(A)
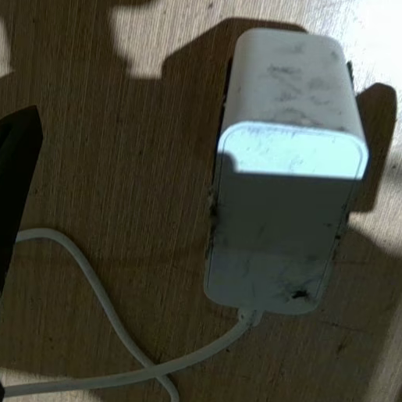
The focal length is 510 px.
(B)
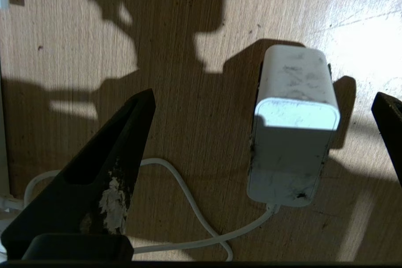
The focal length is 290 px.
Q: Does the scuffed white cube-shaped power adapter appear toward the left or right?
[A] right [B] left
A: A
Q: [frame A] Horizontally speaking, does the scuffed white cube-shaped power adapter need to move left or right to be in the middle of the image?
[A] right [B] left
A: B
